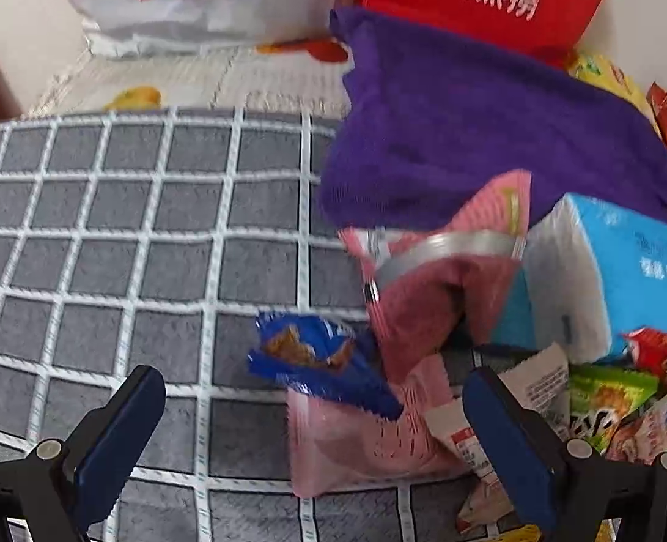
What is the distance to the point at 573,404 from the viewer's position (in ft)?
0.444

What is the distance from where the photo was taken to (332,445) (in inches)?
5.17

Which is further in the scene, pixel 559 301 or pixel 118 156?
pixel 118 156

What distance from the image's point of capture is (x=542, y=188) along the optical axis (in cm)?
23.7

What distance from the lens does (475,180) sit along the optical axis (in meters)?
0.184

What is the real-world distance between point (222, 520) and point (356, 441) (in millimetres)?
64

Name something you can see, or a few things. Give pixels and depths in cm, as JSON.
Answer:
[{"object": "purple towel", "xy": [474, 134], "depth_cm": 25.8}, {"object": "blue snack wrapper", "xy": [315, 354], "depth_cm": 13.5}, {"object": "pale pink wrapper", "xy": [364, 446], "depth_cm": 13.4}]

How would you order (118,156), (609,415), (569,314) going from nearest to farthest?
(609,415) → (569,314) → (118,156)

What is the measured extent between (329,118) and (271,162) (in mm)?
57

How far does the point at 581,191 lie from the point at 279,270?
0.245 metres

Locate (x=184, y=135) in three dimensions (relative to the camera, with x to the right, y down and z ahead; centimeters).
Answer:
(-9.1, -8.3, 20.8)

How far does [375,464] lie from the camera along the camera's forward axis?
13.4cm

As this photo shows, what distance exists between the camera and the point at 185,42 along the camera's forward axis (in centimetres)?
26.9

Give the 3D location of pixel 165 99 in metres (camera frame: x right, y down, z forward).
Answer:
(-0.123, -0.128, 0.239)

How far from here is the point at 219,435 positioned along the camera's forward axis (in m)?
0.141

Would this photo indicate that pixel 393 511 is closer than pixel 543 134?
Yes

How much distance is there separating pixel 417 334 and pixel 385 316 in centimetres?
1.6

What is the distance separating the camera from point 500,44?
0.971 ft
